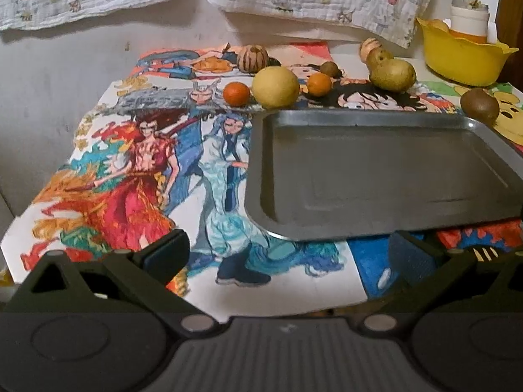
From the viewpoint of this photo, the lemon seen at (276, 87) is 36 centimeters away.
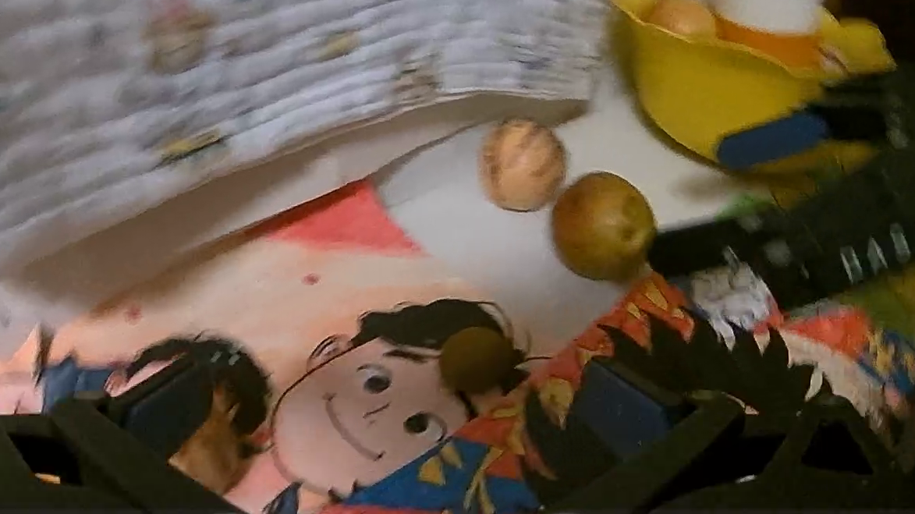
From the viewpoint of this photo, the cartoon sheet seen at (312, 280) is 30 centimeters away.
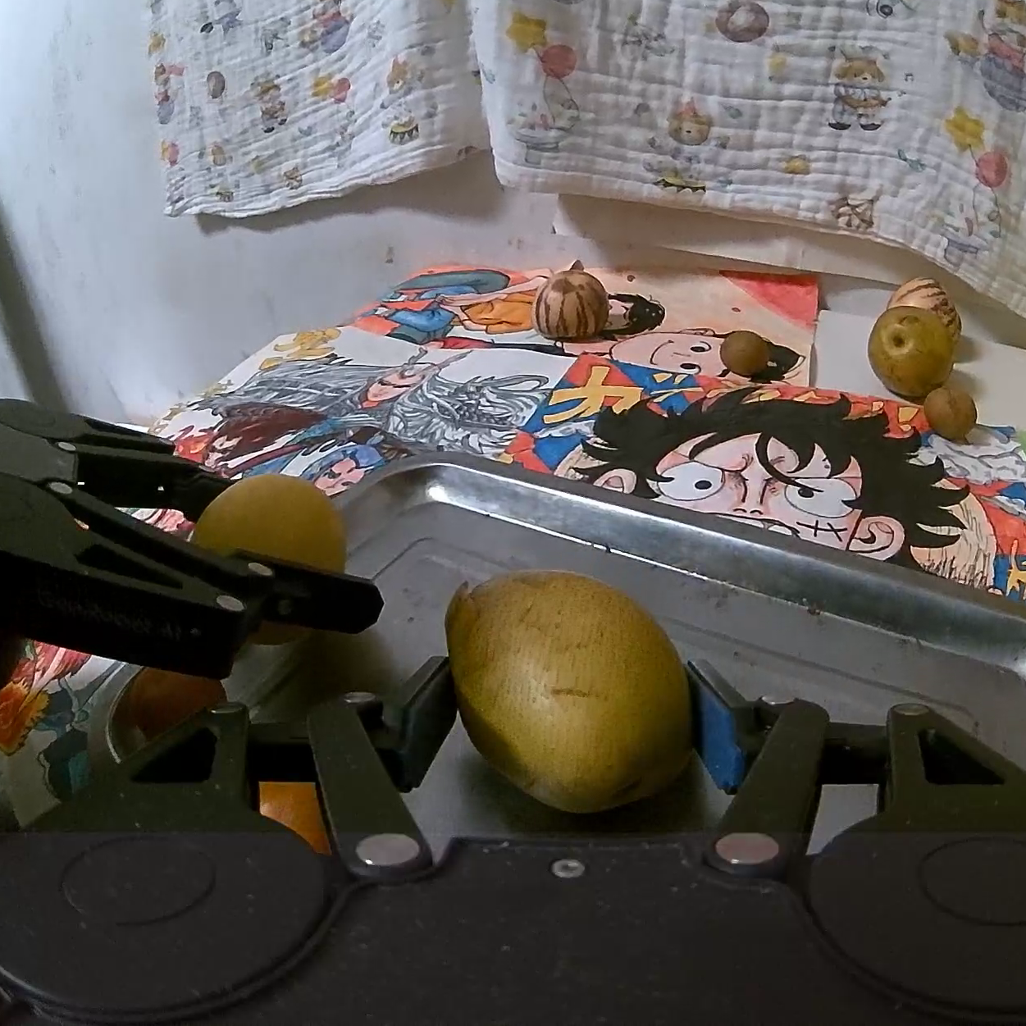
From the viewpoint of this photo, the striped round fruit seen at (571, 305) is 38 centimeters away.
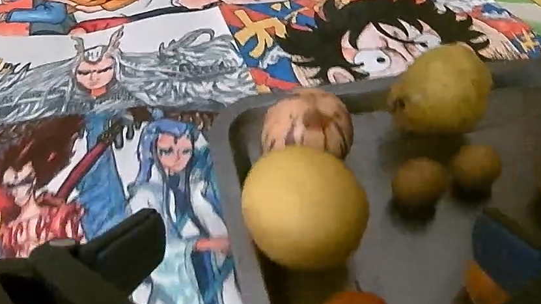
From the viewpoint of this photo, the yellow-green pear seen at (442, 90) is 28 centimeters away.
